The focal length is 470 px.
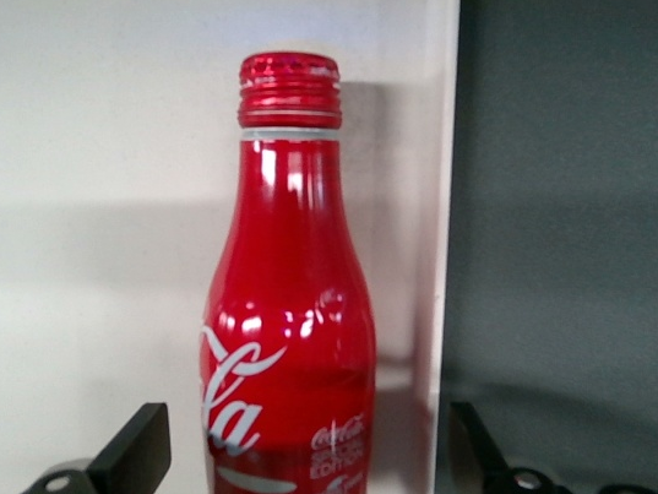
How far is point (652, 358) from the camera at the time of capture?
5.91 inches

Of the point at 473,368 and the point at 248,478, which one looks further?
the point at 473,368

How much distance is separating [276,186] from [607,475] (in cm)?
14.7

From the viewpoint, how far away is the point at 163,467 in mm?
135

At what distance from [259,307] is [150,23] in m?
0.115

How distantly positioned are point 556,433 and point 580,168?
0.089 metres

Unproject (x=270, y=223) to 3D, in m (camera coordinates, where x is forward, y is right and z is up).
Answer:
(0.126, -0.016, 0.006)

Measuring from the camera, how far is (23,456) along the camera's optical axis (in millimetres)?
205

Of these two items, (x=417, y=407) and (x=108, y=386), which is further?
(x=108, y=386)

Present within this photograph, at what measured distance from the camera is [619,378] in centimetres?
15.3

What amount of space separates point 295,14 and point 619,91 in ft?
0.345

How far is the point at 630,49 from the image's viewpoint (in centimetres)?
14.0

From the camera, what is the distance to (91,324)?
19.0cm

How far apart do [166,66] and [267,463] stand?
0.137 m

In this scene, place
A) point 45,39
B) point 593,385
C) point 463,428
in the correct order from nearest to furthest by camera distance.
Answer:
point 463,428 → point 593,385 → point 45,39

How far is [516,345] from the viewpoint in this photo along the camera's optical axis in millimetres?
158

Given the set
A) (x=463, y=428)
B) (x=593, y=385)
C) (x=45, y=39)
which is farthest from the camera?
(x=45, y=39)

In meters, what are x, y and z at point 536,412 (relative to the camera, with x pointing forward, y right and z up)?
(0.160, 0.071, -0.057)

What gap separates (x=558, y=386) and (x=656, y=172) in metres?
0.075

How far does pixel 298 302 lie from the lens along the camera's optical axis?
124 millimetres

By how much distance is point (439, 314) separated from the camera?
0.161 meters

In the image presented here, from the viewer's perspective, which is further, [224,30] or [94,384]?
[94,384]

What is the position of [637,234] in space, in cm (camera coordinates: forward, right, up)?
(14.6, 9.7, 0.4)
